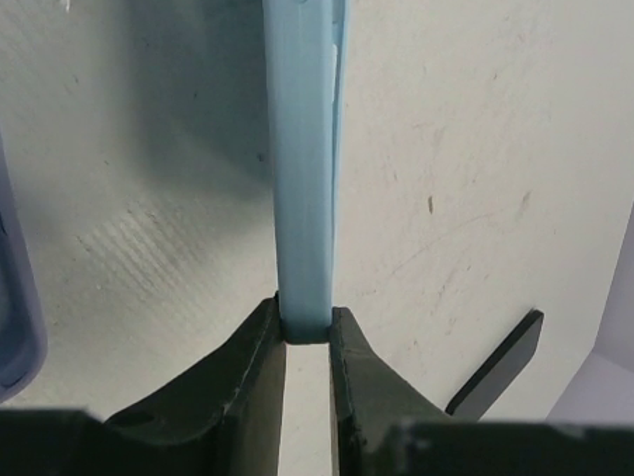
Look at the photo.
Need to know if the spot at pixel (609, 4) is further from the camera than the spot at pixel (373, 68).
yes
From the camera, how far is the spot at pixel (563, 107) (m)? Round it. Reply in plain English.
Maybe 0.35 metres.
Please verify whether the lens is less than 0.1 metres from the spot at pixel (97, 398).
no
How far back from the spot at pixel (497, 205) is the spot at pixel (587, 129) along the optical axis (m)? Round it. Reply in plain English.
0.07 metres farther.
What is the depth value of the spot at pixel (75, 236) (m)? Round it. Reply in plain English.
I'd estimate 0.14 metres.
